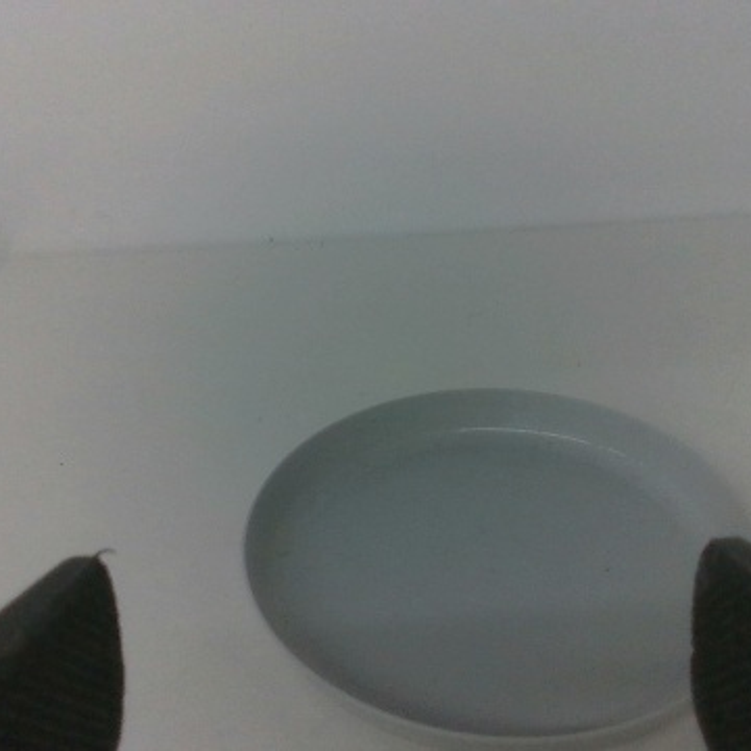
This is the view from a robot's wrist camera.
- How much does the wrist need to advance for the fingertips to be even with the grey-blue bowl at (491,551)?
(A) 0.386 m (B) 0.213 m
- B
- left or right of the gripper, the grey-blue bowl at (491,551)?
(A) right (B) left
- A
